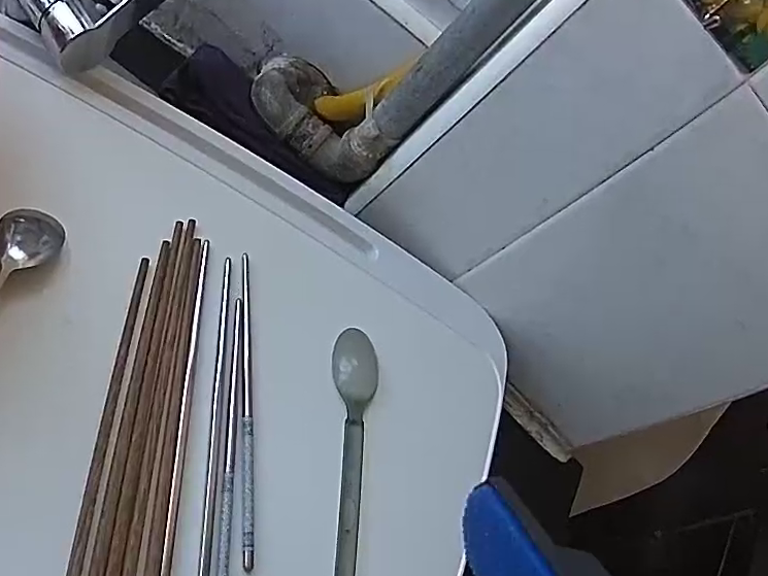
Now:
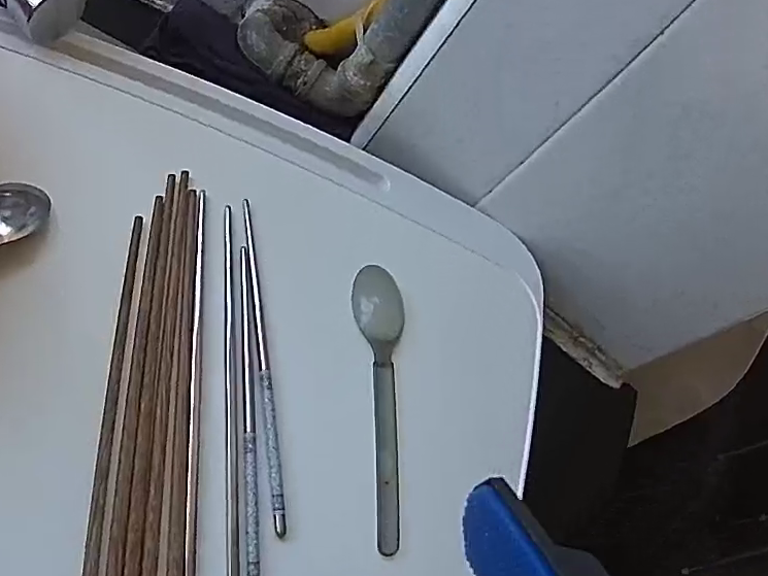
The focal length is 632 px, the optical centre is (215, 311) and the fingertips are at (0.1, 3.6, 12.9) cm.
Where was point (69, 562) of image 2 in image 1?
out of view
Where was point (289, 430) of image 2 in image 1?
[264, 474]
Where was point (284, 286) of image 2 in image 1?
[271, 340]
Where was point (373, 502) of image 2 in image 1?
[333, 547]
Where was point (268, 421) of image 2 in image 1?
[246, 464]
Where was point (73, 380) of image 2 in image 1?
[70, 407]
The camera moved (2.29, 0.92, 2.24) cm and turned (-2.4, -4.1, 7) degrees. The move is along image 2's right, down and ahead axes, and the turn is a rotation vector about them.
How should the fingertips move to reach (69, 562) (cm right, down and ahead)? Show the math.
In image 1: out of view, so can't triangulate
Depth ≈ 26.2 cm
Right of the camera ≈ -6.6 cm
Down from the camera ≈ 11.3 cm
From the fingertips = (right, down, depth) - fingertips = (-6.6, 11.3, 26.2) - (0.1, 3.6, 12.9) = (-6.7, 7.7, 13.3) cm
Is that point where the fingertips would close? no
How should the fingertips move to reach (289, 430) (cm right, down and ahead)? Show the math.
In image 1: (264, 474)
Lens distortion: small
Corrected for the turn = (264, 474) rotated by (2.4, 4.1, -7) degrees = (327, 438)
Disparity in x = 327 - 289 = 38 px
Pixels from centre = 327 - 215 = 112 px
Depth = (focal length · move right - pixels from centre · move ahead) / disparity = (632 · 2.29 - 112 · 2.24) / 38 = (1447.28 - 250.88) / 38 = 1196.4 / 38 = 31.5 cm
Right of the camera ≈ 3.8 cm
Down from the camera ≈ 6.1 cm
From the fingertips = (right, down, depth) - fingertips = (3.8, 6.1, 31.5) - (0.1, 3.6, 12.9) = (3.7, 2.5, 18.6) cm
Is that point where the fingertips would close? no
